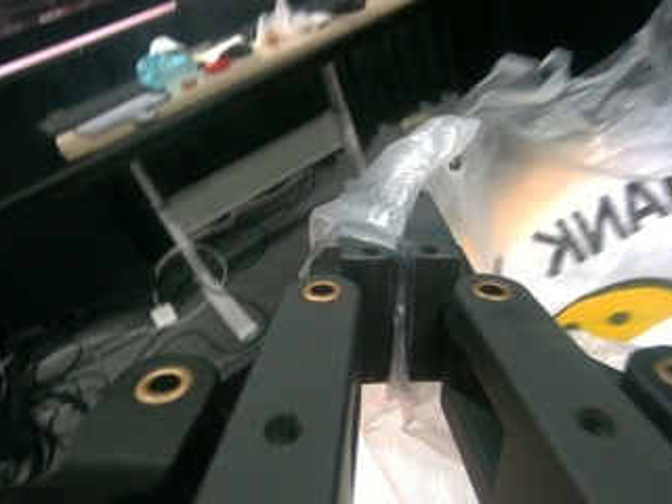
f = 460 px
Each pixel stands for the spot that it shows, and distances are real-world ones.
The point at (x=118, y=59) and the point at (x=9, y=80) sit about 1.0 feet from each other.
The distance separating the point at (x=414, y=120) and the point at (x=301, y=87) is roughly 2.7 feet.
From the point at (x=427, y=70) to the point at (x=158, y=261) it is 5.3 feet.
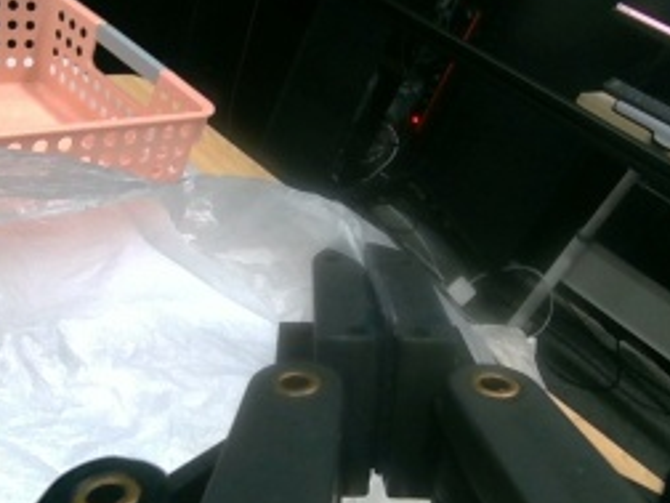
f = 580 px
The point at (x=331, y=123) and the point at (x=112, y=411) sit about 4.7 feet from each other.
The distance separating the point at (x=549, y=286) and the point at (x=586, y=17) is roughly 2.6 feet.
From the point at (x=490, y=488) to the point at (x=652, y=272) it is 5.5 feet.
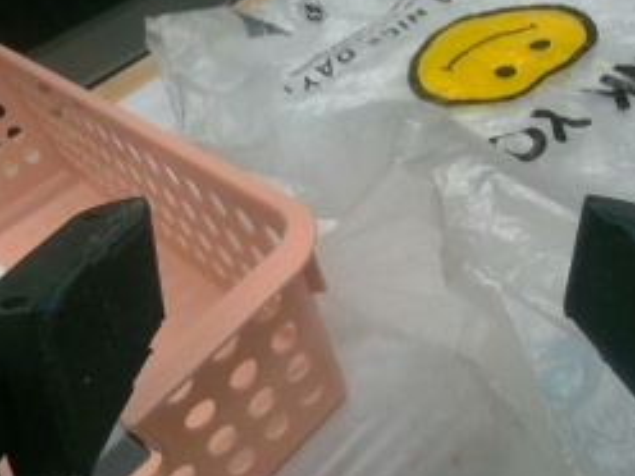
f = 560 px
The point at (x=321, y=103) and the point at (x=295, y=229) sit about 0.7 feet from each other.
The distance separating the point at (x=490, y=67) and the point at (x=334, y=295) is roughly 0.6 feet.
From the point at (x=505, y=369) to the point at (x=375, y=60) it is 0.8 feet.
